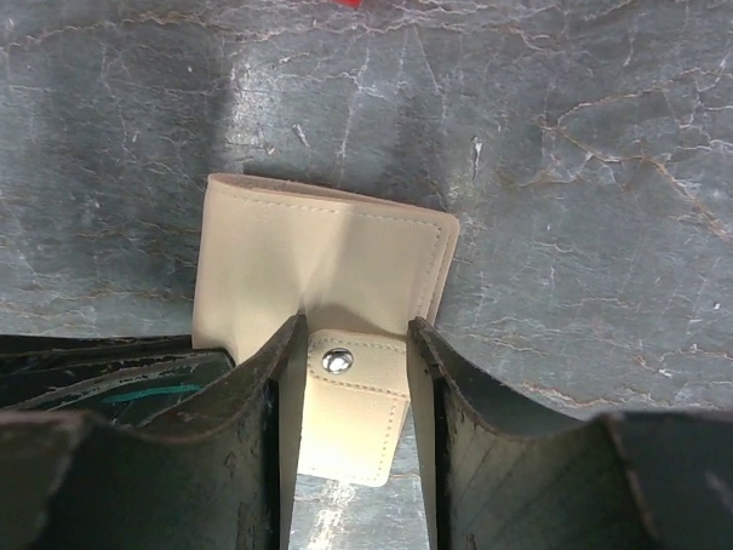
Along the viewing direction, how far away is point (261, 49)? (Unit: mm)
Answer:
Approximately 141 millimeters
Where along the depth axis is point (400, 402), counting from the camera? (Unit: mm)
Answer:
Approximately 164 millimeters
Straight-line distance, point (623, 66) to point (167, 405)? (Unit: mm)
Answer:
Approximately 167 millimeters
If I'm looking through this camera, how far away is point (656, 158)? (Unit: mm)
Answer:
Approximately 148 millimeters
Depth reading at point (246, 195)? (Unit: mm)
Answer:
Approximately 138 millimeters
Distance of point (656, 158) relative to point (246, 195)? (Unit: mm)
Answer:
Approximately 127 millimeters
